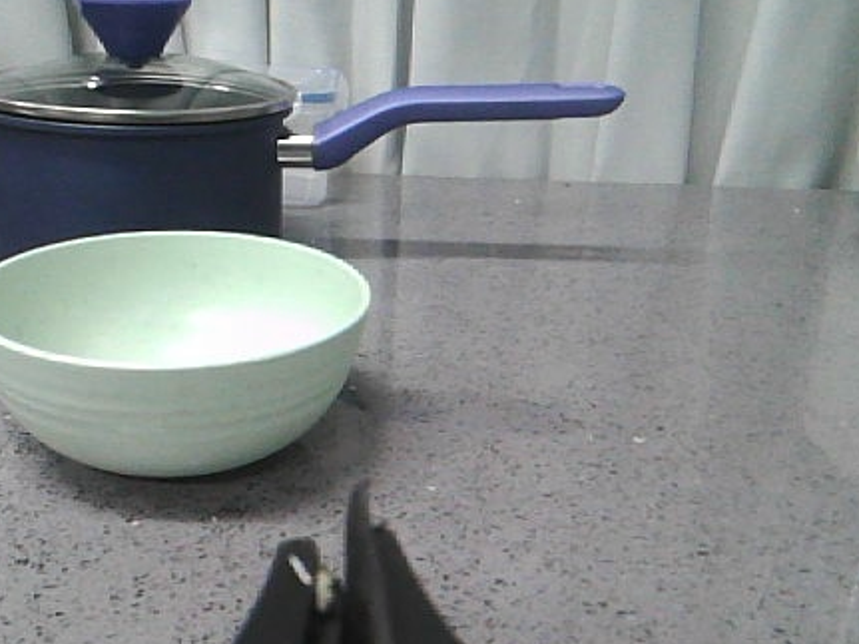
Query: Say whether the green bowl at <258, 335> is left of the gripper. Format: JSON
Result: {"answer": true}
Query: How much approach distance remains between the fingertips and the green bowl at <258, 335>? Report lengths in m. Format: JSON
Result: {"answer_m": 0.262}
